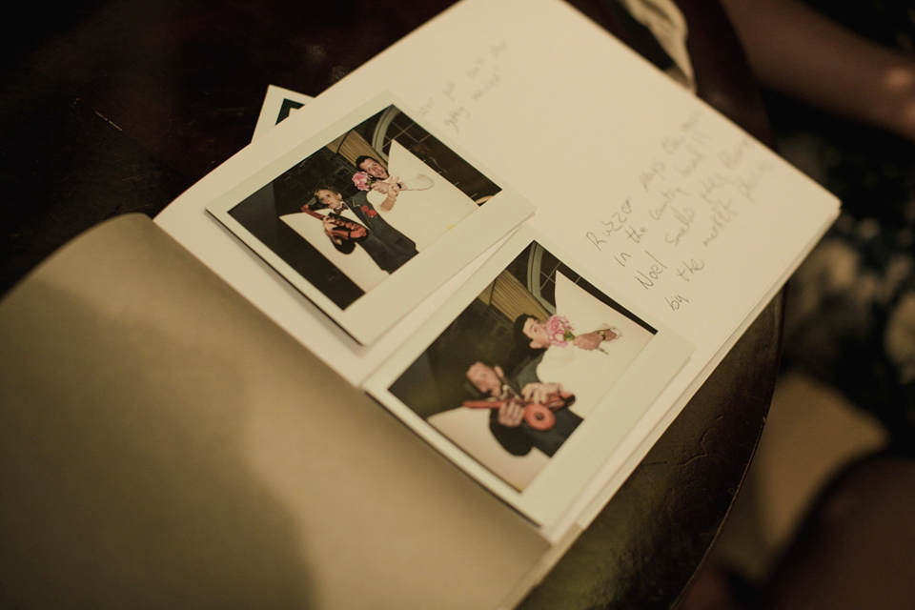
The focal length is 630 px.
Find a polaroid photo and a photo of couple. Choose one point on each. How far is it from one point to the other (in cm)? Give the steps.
Polaroid photo: at (529, 376), depth: about 25.2 cm
Photo of couple: at (367, 214), depth: about 26.9 cm
Difference in the image plane: about 9.6 cm
Depth difference = 26.9 - 25.2 = 1.7 cm
Total distance = sqrt(difference in the image plane^2 + depth difference^2) = sqrt(9.6^2 + 1.7^2) = 9.7 cm
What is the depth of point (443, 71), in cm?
31.2
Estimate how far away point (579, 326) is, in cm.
26.5
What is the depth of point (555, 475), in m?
0.238
